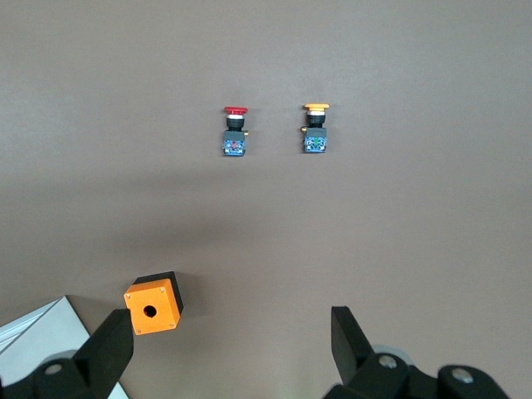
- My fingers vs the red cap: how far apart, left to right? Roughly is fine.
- left by 2 centimeters
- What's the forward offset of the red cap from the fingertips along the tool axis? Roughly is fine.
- 39 centimeters
